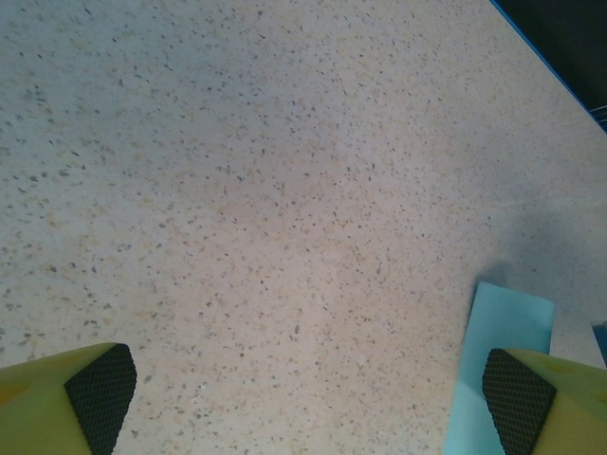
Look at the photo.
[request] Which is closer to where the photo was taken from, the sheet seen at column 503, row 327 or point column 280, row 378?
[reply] Point column 280, row 378.
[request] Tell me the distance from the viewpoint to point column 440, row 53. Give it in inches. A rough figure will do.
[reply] 14 inches.
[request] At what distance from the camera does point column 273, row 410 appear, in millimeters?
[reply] 233 millimeters.
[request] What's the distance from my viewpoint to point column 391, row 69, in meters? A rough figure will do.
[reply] 0.32 meters.
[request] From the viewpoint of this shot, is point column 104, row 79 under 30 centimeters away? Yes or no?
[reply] Yes.
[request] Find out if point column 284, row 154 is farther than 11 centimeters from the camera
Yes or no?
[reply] Yes.
